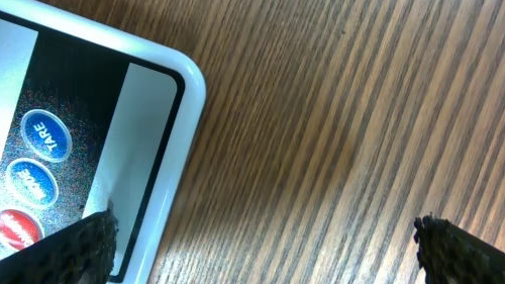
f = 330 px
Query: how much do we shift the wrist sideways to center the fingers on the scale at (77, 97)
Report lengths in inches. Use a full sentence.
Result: The left/right gap between the gripper fingers and the scale at (77, 97) measures 2.1 inches left.
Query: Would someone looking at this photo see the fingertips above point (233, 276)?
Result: Yes.
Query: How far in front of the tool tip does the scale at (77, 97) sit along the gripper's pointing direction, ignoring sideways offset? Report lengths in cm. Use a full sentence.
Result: Only counting the approach direction, the scale at (77, 97) is forward of the fingertip plane by 1.3 centimeters.
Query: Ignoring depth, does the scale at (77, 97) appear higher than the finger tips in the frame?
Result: Yes.
